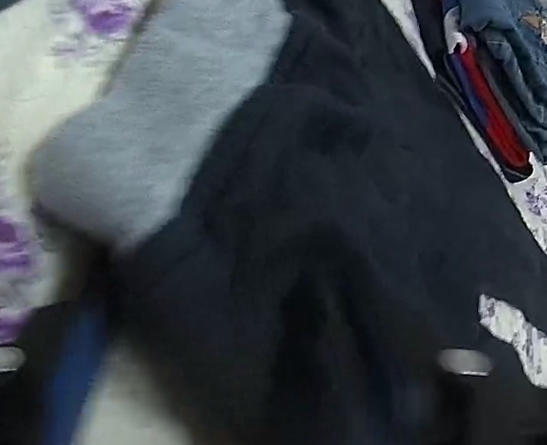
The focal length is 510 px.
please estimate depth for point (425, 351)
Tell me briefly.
3.5 inches.
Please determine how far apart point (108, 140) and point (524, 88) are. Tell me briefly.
Roughly 18.9 inches in a straight line.
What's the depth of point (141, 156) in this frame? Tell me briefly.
Around 4.1 inches.
